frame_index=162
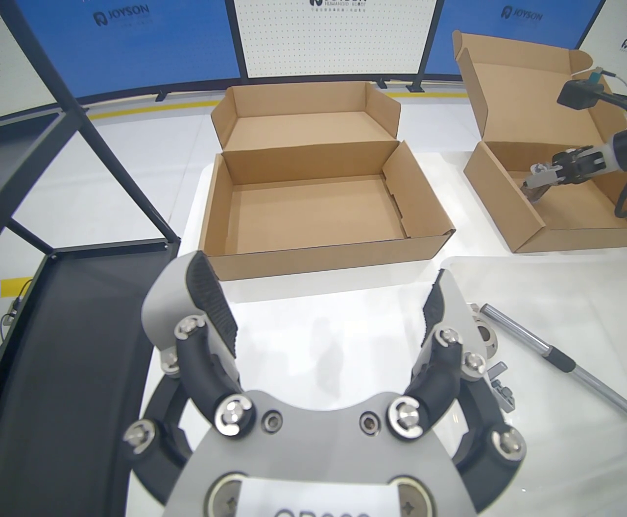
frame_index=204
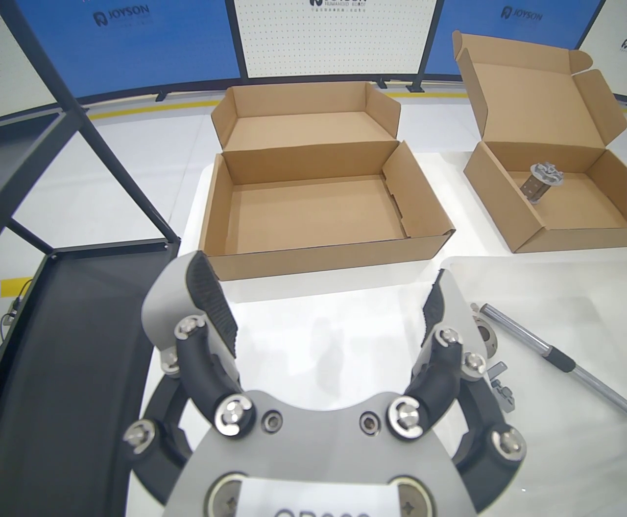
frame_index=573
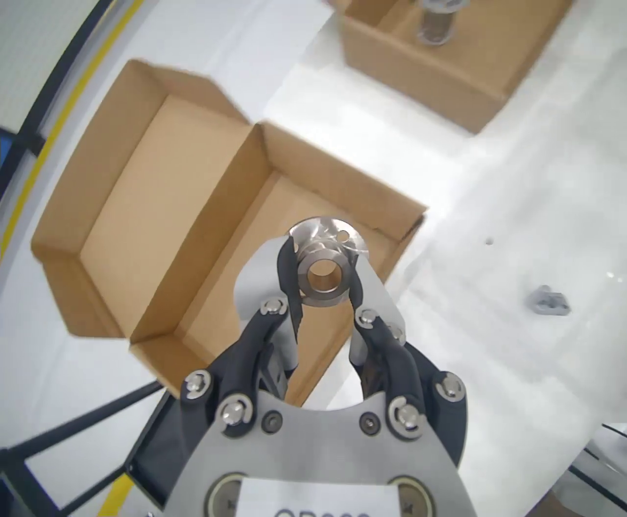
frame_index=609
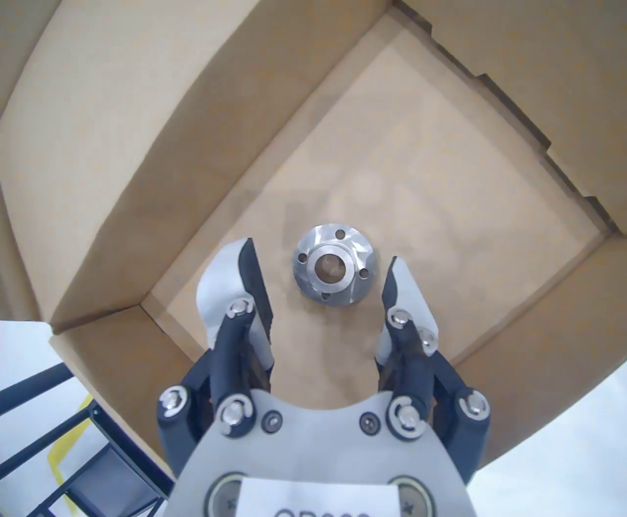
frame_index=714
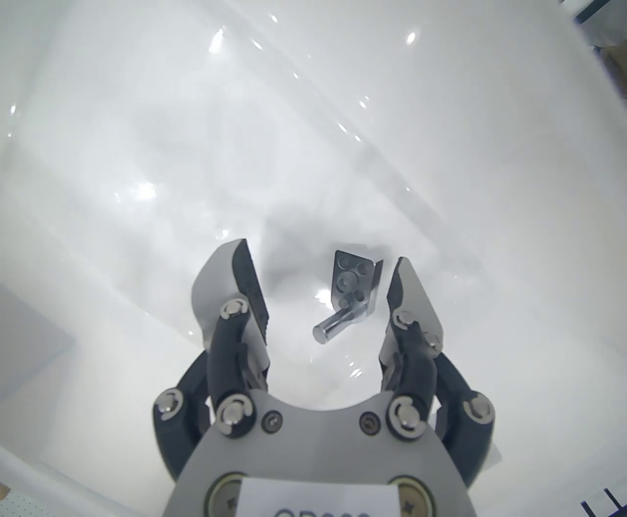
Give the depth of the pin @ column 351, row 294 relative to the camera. 0.133 m
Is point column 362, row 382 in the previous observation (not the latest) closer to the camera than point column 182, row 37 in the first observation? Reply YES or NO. YES
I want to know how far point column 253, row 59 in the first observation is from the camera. 1.475 m
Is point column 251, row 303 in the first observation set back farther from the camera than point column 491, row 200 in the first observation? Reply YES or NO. NO
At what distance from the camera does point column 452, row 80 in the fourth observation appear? 0.130 m
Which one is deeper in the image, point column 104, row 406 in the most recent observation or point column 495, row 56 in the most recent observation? point column 104, row 406 in the most recent observation
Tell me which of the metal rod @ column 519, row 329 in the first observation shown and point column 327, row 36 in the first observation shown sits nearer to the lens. the metal rod @ column 519, row 329 in the first observation shown
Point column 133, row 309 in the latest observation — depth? 0.150 m
